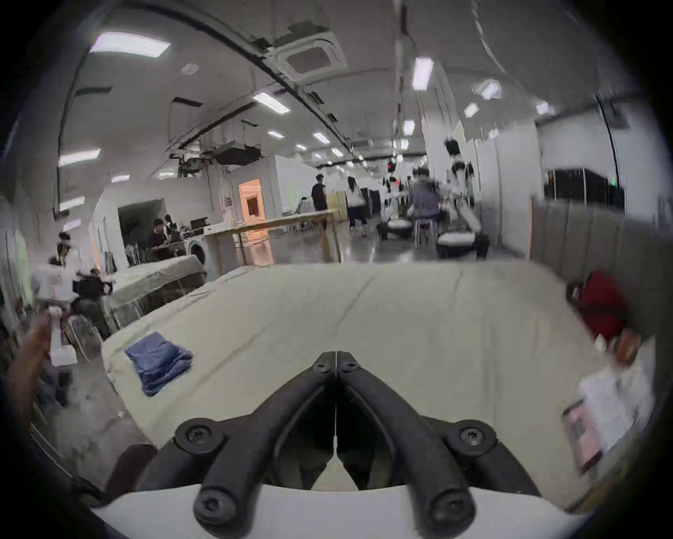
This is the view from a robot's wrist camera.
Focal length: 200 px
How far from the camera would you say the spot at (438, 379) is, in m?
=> 0.33 m
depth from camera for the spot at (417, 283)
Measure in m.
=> 0.80 m
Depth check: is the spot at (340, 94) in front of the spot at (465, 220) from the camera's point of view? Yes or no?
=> no
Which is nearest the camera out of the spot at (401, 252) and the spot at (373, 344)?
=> the spot at (373, 344)
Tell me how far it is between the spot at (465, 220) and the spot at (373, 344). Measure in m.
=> 2.39 m
